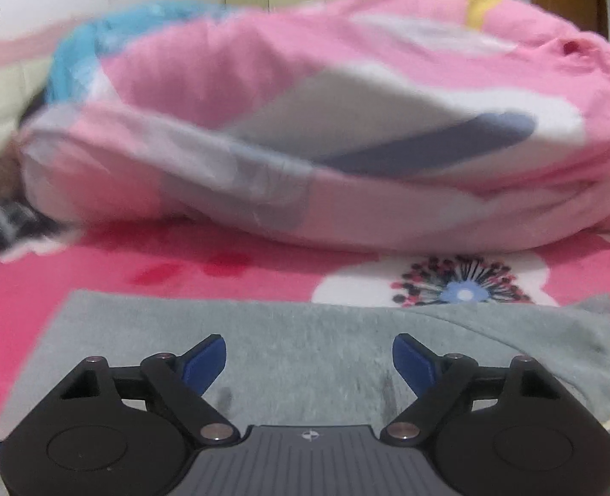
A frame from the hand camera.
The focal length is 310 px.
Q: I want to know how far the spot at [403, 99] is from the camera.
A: Roughly 21.3 centimeters from the viewpoint.
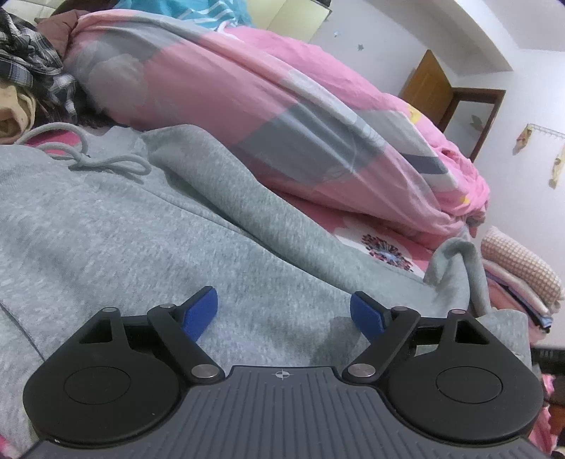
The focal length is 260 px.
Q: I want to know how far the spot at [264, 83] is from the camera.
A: Roughly 33.2 centimeters from the viewpoint.
